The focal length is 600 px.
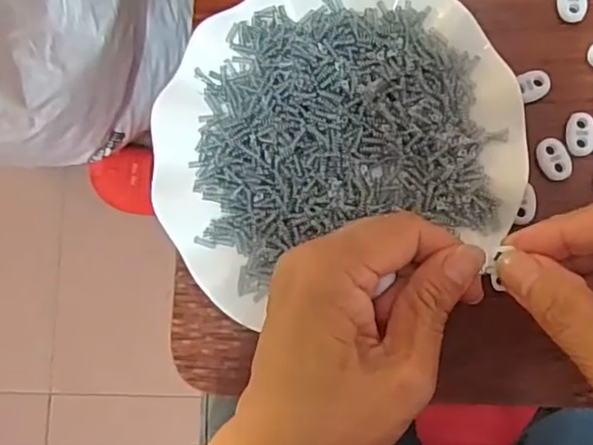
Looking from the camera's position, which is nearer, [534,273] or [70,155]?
[534,273]

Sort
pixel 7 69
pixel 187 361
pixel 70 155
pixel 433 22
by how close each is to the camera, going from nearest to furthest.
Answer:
pixel 433 22 → pixel 187 361 → pixel 7 69 → pixel 70 155

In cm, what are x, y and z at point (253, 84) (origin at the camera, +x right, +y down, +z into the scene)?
(-2.1, -7.2, 31.8)

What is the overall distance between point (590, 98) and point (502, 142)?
0.056 metres

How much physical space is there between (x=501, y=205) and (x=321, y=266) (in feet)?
0.391

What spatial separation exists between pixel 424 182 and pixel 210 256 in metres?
0.115

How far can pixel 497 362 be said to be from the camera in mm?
300

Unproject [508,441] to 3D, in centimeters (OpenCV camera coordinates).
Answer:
(17.4, 17.9, 47.4)

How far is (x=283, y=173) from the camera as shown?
31.2 cm

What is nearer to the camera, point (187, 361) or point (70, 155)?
point (187, 361)

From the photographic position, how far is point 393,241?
0.719 feet

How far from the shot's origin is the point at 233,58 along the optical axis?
0.320 m

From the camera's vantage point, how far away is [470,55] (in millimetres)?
298

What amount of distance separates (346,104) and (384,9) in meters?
0.054

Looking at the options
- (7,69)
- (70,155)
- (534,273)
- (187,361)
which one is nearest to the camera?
(534,273)

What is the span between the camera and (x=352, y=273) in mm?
209

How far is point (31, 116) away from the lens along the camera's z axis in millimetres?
633

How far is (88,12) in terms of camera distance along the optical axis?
2.147ft

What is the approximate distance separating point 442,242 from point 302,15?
0.157 meters

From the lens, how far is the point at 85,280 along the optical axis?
918 mm

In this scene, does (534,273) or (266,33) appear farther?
(266,33)

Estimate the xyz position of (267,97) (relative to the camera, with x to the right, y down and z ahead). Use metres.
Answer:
(-0.014, -0.065, 0.316)

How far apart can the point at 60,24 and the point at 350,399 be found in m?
0.565
